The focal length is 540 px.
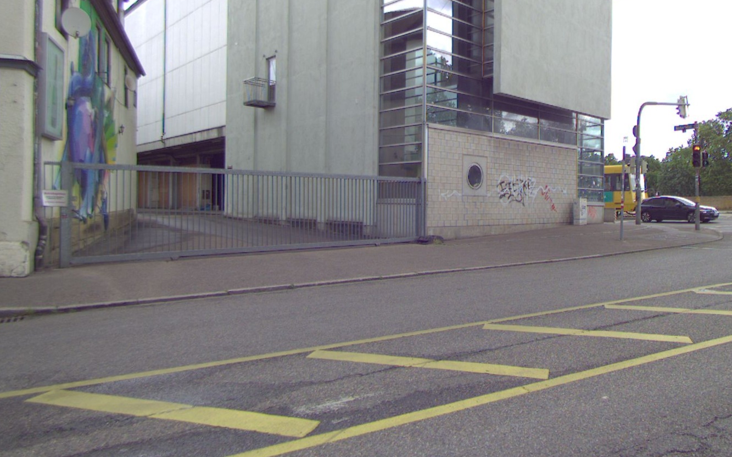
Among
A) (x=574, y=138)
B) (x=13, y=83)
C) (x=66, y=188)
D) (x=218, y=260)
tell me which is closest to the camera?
(x=13, y=83)

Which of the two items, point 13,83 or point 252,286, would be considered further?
point 13,83

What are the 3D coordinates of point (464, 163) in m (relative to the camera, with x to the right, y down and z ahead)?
(3.47, -2.19, 18.65)

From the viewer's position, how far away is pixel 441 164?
17.9 meters

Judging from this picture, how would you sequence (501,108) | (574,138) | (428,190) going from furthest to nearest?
(574,138)
(501,108)
(428,190)

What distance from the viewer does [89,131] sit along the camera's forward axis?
52.0ft

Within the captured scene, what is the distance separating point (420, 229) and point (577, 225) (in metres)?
6.92

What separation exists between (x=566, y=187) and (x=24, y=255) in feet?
64.0

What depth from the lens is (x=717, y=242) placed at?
46.8ft

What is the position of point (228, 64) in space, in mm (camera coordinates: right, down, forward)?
(-6886, -7998, 27819)

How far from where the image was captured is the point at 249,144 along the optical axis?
2613cm

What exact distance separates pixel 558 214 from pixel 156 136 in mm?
30237

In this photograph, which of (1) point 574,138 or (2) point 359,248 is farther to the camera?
(1) point 574,138

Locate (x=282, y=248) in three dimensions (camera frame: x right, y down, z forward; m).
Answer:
(-2.11, 0.47, 14.34)

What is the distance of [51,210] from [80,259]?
4.59 ft

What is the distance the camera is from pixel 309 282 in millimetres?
9845

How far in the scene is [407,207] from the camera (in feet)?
58.6

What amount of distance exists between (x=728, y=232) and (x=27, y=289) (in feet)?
64.7

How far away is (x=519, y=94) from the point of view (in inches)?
742

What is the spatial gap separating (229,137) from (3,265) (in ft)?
60.6

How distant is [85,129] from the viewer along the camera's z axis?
15.4 m

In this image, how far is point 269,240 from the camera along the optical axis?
1618cm
